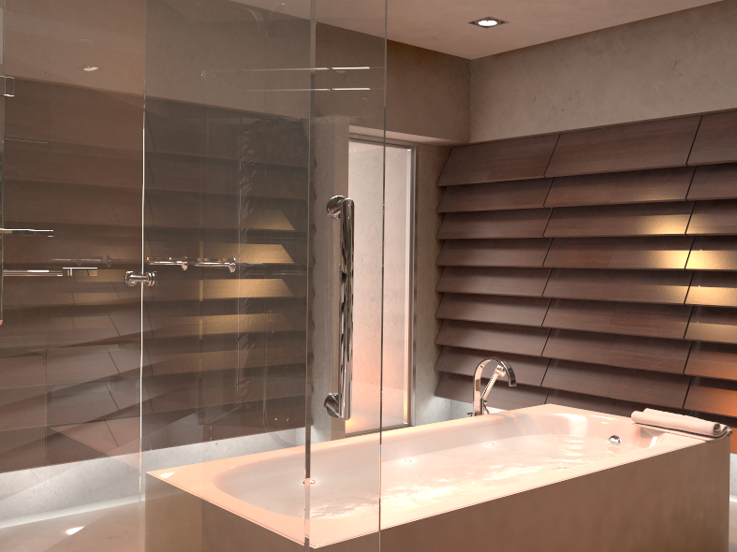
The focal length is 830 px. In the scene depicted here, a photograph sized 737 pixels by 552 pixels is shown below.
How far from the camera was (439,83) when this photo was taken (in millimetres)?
5592

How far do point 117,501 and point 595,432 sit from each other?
2.55 metres

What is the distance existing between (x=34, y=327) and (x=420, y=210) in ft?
14.9

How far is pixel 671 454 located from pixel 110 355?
2199mm

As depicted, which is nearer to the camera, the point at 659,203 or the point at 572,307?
the point at 659,203

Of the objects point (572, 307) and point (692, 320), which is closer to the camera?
point (692, 320)

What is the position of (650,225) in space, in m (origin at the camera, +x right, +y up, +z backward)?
(1.59, 0.29, -4.62)

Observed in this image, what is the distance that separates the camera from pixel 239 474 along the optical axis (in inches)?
60.0

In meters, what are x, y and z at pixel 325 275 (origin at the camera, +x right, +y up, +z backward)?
(-0.08, 0.00, -1.55)

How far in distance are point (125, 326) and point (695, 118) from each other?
3.91m

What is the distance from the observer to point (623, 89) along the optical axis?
4.81m

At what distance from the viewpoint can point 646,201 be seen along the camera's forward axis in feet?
15.1

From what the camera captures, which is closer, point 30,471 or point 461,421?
point 30,471

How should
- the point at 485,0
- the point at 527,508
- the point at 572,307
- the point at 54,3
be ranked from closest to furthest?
the point at 54,3 → the point at 527,508 → the point at 485,0 → the point at 572,307

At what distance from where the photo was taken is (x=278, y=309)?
1535 millimetres

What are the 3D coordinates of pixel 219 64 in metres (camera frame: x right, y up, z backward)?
(-0.27, 0.38, -1.50)

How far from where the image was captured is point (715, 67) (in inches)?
171

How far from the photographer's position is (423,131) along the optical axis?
551 cm

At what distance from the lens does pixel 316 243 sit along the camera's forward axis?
1549 millimetres

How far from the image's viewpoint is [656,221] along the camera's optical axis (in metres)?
4.60

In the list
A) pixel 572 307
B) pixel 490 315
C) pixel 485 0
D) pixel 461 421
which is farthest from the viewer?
pixel 490 315

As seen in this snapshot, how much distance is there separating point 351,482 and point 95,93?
84 centimetres

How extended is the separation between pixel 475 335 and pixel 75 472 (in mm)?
4428
